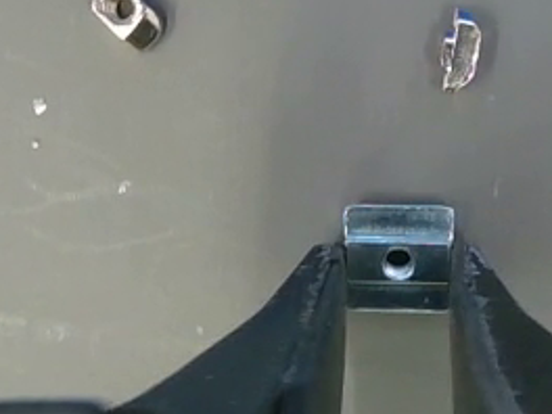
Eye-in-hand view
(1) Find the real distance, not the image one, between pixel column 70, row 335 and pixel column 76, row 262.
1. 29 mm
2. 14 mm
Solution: 2.
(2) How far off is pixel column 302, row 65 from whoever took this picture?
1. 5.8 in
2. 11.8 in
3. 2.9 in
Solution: 1.
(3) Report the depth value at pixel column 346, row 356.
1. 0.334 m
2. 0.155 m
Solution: 2.
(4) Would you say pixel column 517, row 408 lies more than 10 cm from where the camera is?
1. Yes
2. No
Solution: 2.
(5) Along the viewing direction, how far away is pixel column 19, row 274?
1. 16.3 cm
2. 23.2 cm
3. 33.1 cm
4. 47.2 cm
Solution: 1.
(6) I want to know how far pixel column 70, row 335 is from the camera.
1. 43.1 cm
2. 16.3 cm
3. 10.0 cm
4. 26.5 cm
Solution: 2.
